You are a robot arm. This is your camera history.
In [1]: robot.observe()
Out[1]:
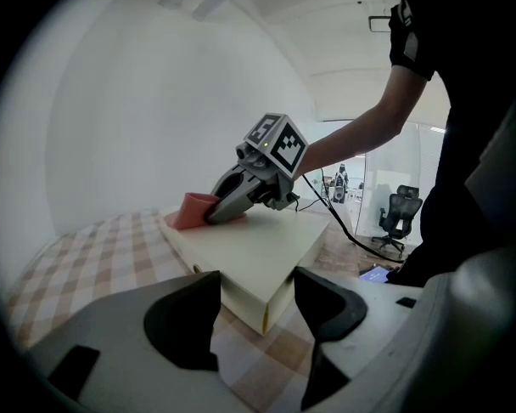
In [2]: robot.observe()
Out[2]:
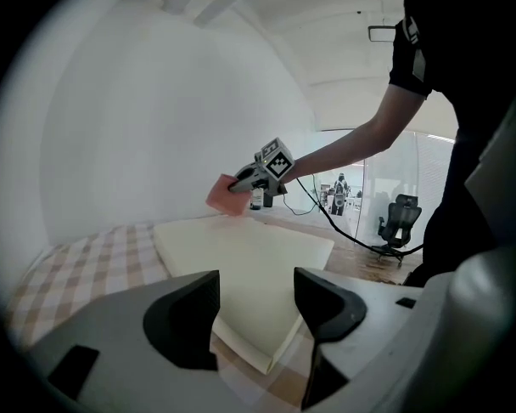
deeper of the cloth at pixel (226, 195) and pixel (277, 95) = pixel (277, 95)
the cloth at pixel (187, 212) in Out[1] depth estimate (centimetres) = 16.4
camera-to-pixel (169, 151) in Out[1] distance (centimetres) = 46.3
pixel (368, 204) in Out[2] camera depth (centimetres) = 210.1
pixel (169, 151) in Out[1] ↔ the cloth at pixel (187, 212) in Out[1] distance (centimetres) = 48.2
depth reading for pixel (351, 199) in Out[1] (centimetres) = 241.7
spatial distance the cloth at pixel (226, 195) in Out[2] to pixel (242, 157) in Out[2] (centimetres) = 50.5
